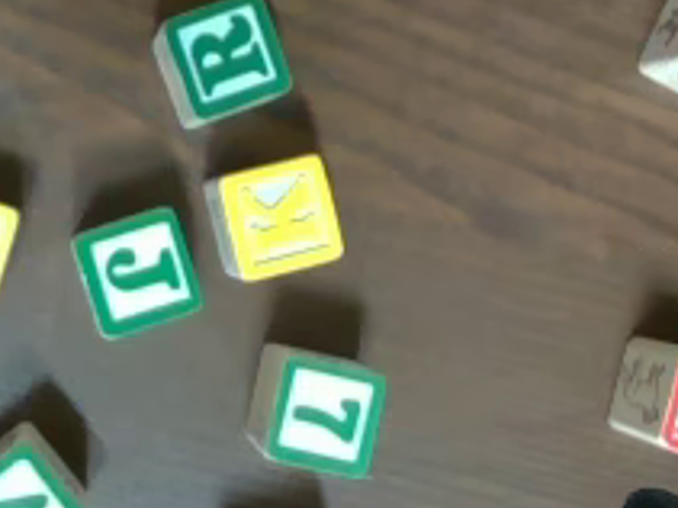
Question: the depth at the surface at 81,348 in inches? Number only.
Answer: 12.3

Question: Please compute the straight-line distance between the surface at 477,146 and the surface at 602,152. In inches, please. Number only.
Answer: 1.6

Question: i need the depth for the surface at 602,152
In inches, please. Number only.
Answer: 13.9

